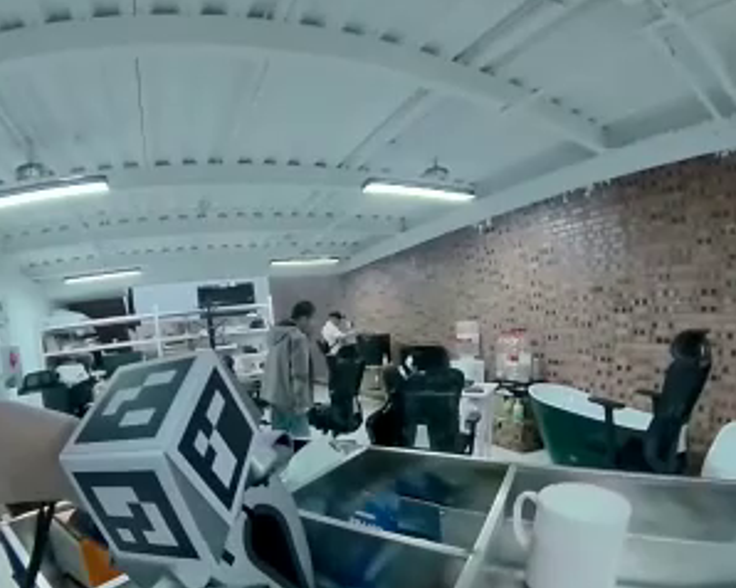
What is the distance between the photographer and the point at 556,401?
9.325 feet

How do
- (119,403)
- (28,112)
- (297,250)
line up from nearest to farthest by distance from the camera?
(119,403), (28,112), (297,250)

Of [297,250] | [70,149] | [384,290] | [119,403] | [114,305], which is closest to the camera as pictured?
[119,403]

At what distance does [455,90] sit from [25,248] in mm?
4361

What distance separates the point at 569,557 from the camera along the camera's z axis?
0.824 ft

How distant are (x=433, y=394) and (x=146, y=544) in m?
2.259

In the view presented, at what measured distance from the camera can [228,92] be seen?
2304 mm

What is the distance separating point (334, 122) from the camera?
9.490ft

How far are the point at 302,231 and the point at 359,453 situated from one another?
13.531ft

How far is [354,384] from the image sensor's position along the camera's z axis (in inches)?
128.83

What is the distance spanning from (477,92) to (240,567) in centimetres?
279.4

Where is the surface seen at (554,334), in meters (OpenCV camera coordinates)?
(1.812, 0.322, 3.589)

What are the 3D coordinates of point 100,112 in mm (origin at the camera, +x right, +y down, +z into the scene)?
(-1635, -1306, 2064)

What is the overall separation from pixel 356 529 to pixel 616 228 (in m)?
3.668

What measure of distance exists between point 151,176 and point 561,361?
13.251ft

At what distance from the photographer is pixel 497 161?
3780 millimetres

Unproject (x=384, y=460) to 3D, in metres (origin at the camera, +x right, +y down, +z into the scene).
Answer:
(0.031, 0.244, 0.521)

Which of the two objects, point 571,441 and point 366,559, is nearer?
point 366,559

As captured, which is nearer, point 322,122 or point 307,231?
point 322,122

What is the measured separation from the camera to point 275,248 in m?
4.676

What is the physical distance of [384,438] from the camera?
2.360 metres

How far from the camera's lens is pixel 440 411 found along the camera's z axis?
2257 millimetres

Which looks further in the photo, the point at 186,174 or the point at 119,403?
the point at 186,174
